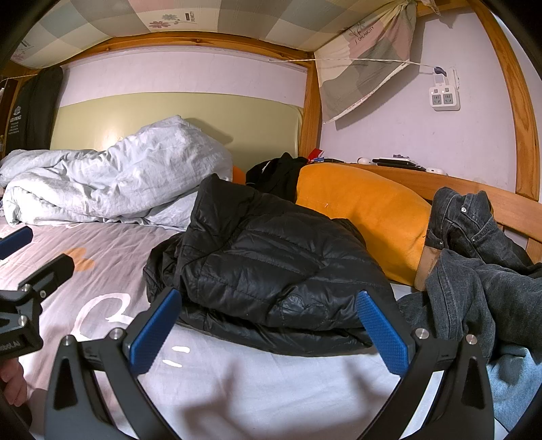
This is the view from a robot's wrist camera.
What's the z-distance of point (192, 117) from the camera?
=> 85.4cm
When you look at this picture and think about how far things are from the camera, which would you say is nearer, point (189, 201) or point (263, 231)?
=> Point (263, 231)
Give the 3D distance separating point (189, 201) and point (192, 117).
=> 57.2cm
Has point (286, 135) got more than 210cm of space between it and the camera?
=> No
